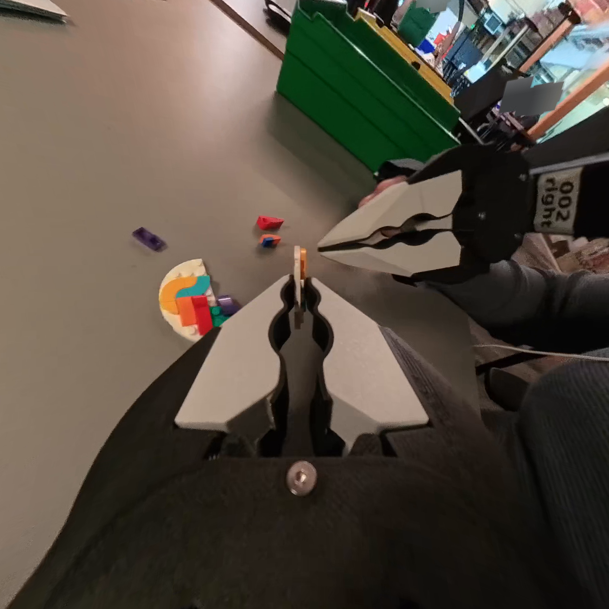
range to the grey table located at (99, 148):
7.3 in
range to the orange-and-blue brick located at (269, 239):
8.4 in
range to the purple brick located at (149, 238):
6.5 in
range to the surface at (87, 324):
5.2 in
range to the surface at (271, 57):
17.9 in
